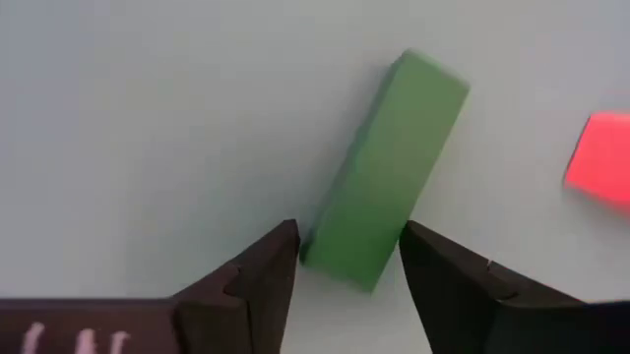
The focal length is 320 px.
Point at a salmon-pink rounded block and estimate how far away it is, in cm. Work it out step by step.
Position in the image: (598, 171)
Opposite edges: (597, 113), (597, 197)
Apparent span = 197 − 113 = 84 px
Actual span ≈ 3.0 cm
Depth = focal length × actual span ÷ apparent span = 320 × 3.0 ÷ 84 = 11.4 cm
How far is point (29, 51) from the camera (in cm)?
8.9
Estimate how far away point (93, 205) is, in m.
0.094
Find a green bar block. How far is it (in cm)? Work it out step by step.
Position in the image: (416, 107)
Opposite edges: (334, 276), (436, 65)
Apparent span = √((436 − 334)² + (276 − 65)²) = 234 px
Actual span ≈ 7.1 cm
Depth = focal length × actual span ÷ apparent span = 320 × 7.1 ÷ 234 = 9.7 cm
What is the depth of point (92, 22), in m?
0.091
